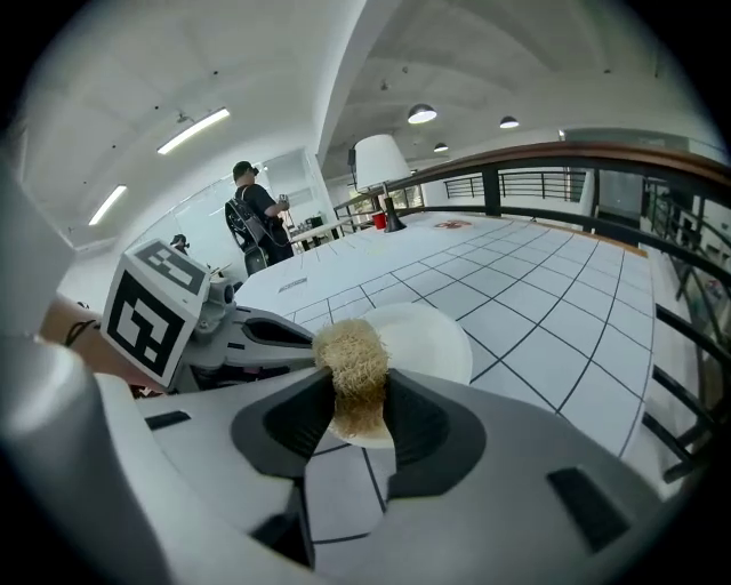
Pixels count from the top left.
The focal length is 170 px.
Quick one: depth of the tan scrubber seen at <355, 371>? (Unit: centimetres) Digits only.
9.8
what is distance of the point at <315, 169> to the camera
(Unit: centimetres) Digits only.
302.7
Which is nearer to the camera, would you say: the point at <288, 362> or the point at <291, 290>?
point at <288, 362>
i need the depth for the point at <292, 189>
(Unit: centimetres) Digits only.
350.8
Say the depth of the point at <444, 138>. (Unit: centimetres) Digits only.
465.8
Judging from the image, how far is the point at <362, 185> from the tan scrubber seen at <355, 371>? (Unit: centimetres) Digits only.
64.9
If you measured straight from the point at <444, 138> to the point at <291, 290> with a ruler, what would you get? (Unit: centimetres) Digits only.
746.1
What's the distance from my viewpoint to the point at <464, 222>? (Unit: centimetres) Digits only.
53.9
